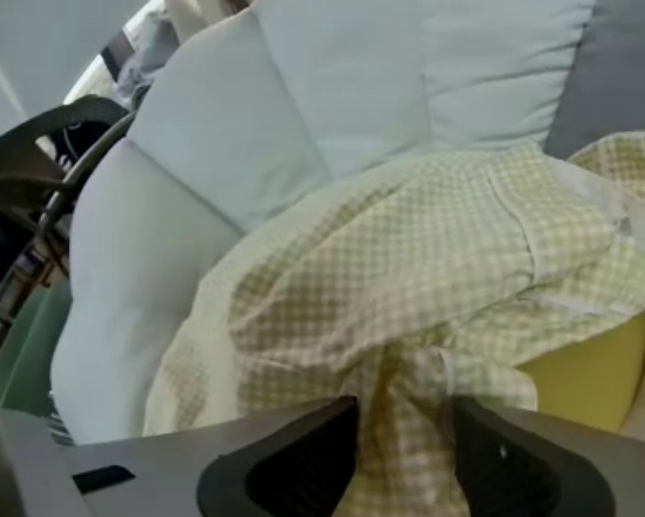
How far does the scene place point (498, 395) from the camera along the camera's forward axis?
3.12 inches

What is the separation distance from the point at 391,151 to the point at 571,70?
0.202 metres

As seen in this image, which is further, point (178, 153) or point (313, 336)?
point (178, 153)

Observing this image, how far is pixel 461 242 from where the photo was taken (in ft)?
0.333

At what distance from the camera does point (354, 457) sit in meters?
0.091

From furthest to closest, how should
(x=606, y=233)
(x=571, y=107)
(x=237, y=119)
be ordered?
(x=237, y=119), (x=571, y=107), (x=606, y=233)

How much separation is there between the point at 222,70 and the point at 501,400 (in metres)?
0.439

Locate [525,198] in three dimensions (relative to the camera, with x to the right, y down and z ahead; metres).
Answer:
(0.092, -0.030, 0.100)

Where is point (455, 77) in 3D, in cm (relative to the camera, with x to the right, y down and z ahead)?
(11.9, -18.4, 21.6)

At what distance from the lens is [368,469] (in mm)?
90

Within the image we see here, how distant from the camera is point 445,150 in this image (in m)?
0.252

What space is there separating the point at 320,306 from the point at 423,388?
0.060 m

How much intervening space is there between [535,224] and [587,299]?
0.142 feet

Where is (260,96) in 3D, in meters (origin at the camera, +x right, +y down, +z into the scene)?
(-0.085, -0.199, 0.320)

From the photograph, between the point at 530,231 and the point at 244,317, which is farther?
the point at 244,317

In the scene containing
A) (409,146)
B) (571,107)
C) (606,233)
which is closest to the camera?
(606,233)

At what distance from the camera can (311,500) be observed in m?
0.069

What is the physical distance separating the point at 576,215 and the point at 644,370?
0.097 metres

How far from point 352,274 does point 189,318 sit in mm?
191

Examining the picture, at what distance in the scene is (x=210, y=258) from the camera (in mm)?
307

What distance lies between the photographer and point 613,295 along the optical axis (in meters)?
0.076

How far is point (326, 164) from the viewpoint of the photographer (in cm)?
32.3
